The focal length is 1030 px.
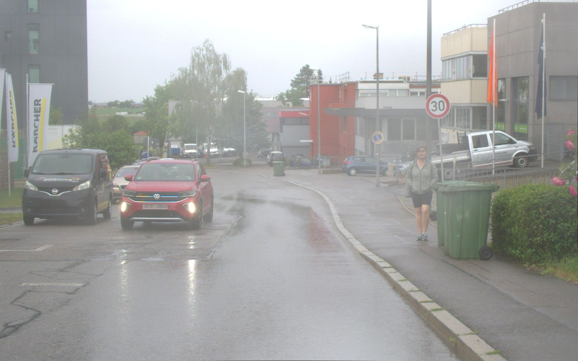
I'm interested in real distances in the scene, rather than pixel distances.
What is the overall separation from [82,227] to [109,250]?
5673 mm

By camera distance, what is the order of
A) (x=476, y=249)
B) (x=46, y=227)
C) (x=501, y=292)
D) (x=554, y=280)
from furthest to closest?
(x=46, y=227)
(x=476, y=249)
(x=554, y=280)
(x=501, y=292)

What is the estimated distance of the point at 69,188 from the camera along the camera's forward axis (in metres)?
23.9

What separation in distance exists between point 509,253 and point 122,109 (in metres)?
43.9

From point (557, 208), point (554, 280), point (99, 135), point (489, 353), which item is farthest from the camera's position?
point (99, 135)

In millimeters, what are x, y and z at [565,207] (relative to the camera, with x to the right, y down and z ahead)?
(3589, 388, 13288)

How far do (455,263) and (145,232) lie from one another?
8718mm

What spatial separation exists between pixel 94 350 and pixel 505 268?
675cm

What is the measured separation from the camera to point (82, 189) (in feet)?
79.0

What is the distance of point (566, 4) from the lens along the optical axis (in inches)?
1956

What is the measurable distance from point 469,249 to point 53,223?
40.6 feet

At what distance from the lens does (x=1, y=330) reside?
30.5 ft

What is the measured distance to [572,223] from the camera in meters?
13.2

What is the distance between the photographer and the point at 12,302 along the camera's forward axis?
1093 centimetres

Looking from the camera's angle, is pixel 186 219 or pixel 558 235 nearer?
pixel 558 235

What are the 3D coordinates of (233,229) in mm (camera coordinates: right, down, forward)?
(-1184, 1146, 22796)

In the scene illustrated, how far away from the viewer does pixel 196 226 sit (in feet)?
74.9

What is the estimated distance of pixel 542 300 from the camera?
33.0 feet

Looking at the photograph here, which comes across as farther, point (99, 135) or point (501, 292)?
point (99, 135)

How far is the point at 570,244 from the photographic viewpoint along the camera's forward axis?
13.3m

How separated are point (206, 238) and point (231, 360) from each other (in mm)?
11953

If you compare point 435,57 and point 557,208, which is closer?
point 557,208

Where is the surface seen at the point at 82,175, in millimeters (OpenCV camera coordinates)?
(-4833, -23, 24319)
